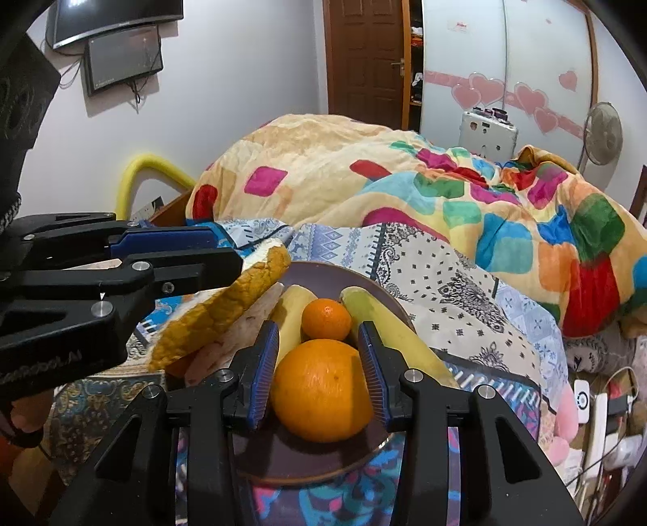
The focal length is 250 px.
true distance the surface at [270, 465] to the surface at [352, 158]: 58.4 centimetres
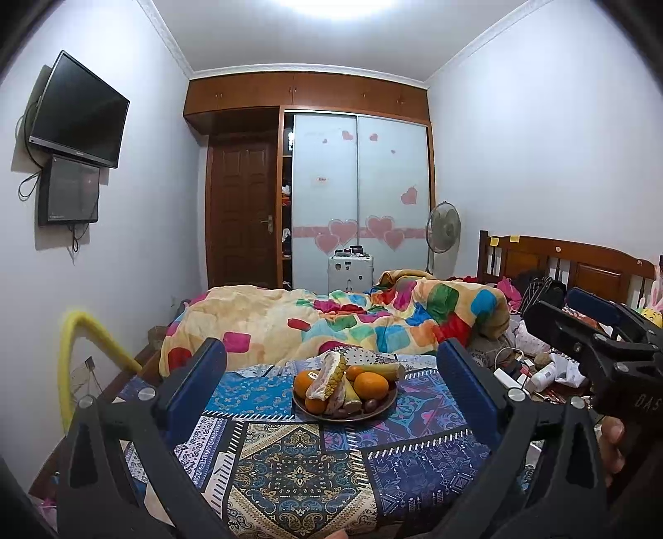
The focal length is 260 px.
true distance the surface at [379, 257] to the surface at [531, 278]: 147.0 centimetres
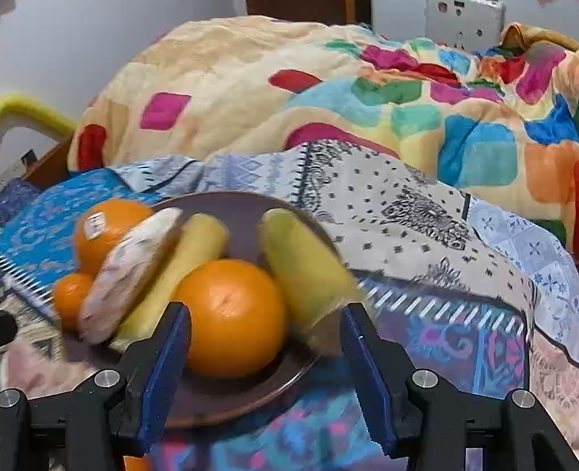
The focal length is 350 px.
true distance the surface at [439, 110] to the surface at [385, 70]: 29.9 centimetres
